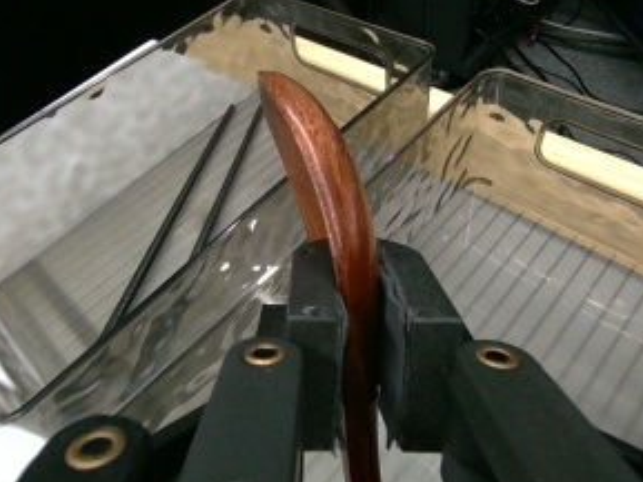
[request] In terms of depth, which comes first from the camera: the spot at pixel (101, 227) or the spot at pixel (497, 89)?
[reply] The spot at pixel (497, 89)
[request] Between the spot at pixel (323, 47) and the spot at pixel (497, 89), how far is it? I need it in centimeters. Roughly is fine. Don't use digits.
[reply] Thirteen centimetres
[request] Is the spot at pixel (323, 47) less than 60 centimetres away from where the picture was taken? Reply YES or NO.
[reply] YES
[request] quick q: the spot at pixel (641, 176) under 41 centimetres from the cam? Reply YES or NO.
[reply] YES
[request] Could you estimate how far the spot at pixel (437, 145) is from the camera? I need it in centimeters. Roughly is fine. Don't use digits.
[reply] Twenty-four centimetres
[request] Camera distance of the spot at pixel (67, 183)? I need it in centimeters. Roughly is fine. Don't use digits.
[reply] Thirty centimetres
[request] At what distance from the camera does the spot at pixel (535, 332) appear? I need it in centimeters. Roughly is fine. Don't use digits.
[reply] Twenty-three centimetres
